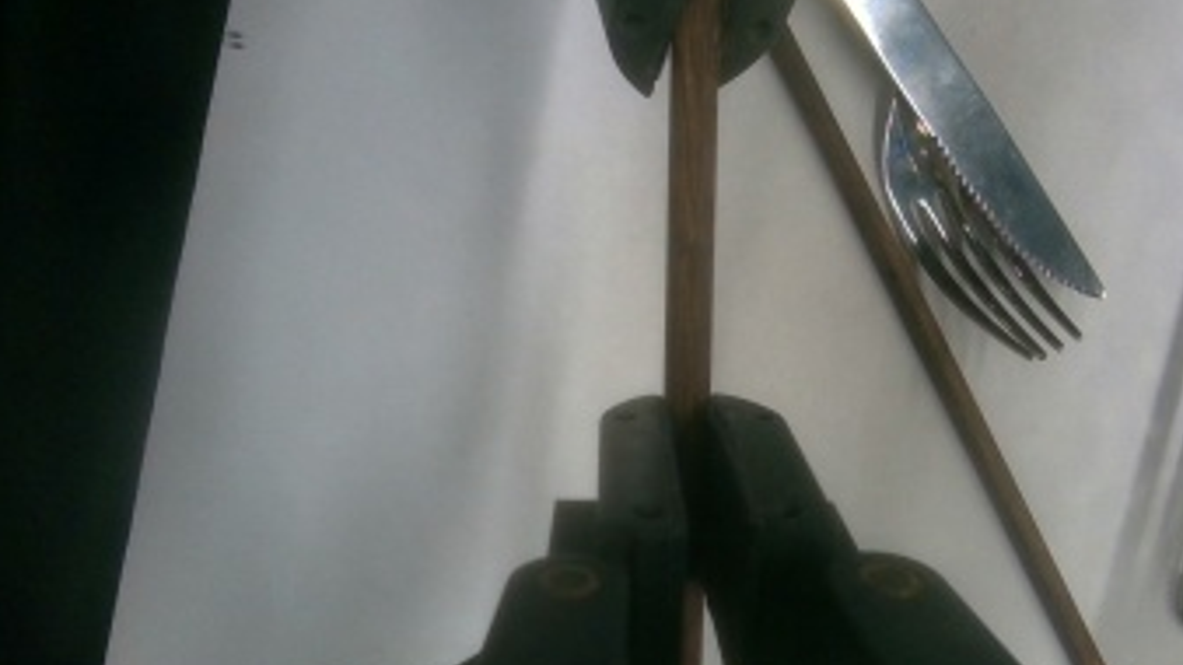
A straight line from the fork at (978, 271) to the thin brown wooden chopstick at (890, 257) would be 2.3 cm long.
A gripper closing on the fork at (978, 271) needs an opening of about 1.8 cm.
The scene depth at the knife is 15.8 cm.
The fork at (978, 271) is at a depth of 17.2 cm.
